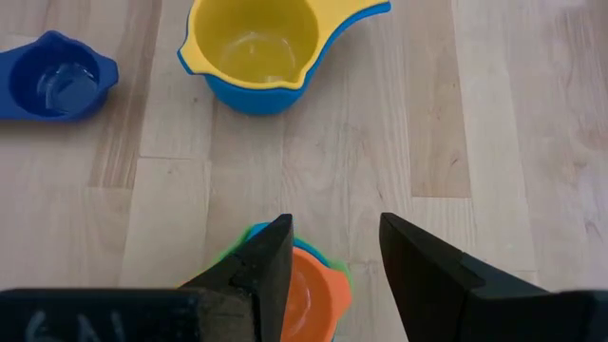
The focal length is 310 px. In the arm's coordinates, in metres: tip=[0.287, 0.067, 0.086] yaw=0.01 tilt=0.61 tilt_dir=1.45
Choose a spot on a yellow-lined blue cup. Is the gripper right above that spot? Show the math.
Yellow-lined blue cup: pixel (258, 42)
Spot straight below the gripper: (309, 237)
Offset right in the picture: about -0.038 m
Offset up in the picture: about 0.135 m
Picture right, in the arm's axes = (cos(yaw), sin(yaw)) = (cos(0.01), sin(0.01)) = (1.000, 0.010)
Picture up, in the arm's axes = (-sin(yaw), cos(yaw)) = (-0.010, 1.000)
Move = offset right * picture right + offset up * picture up = -0.038 * (1.000, 0.010) + 0.135 * (-0.010, 1.000) = (-0.039, 0.135) m
Goal = tip + move = (0.287, 0.067) + (-0.039, 0.135) = (0.248, 0.202) m
Distance to move = sqrt((-0.039)^2 + 0.135^2) = 0.141 m
Lined up (within 0.02 m)? 0.141 >= 0.02, so no
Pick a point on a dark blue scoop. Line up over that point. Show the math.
Dark blue scoop: pixel (58, 76)
Spot straight below the gripper: (309, 237)
Offset right in the picture: about -0.161 m
Offset up in the picture: about 0.098 m
Picture right, in the arm's axes = (cos(yaw), sin(yaw)) = (cos(0.01), sin(0.01)) = (1.000, 0.010)
Picture up, in the arm's axes = (-sin(yaw), cos(yaw)) = (-0.010, 1.000)
Move = offset right * picture right + offset up * picture up = -0.161 * (1.000, 0.010) + 0.098 * (-0.010, 1.000) = (-0.162, 0.096) m
Goal = tip + move = (0.287, 0.067) + (-0.162, 0.096) = (0.125, 0.163) m
Distance to move = sqrt((-0.162)^2 + 0.096^2) = 0.188 m
Lined up already (within 0.02 m)? 0.188 >= 0.02, so no
